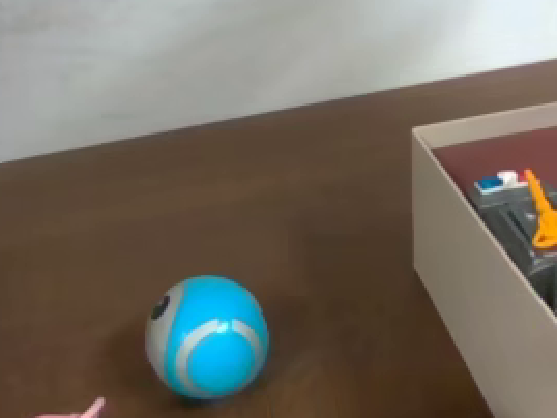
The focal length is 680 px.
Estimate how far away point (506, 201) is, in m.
0.328
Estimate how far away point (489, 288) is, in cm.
28.1
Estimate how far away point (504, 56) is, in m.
0.652
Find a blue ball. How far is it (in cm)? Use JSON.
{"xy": [210, 342], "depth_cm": 30.2}
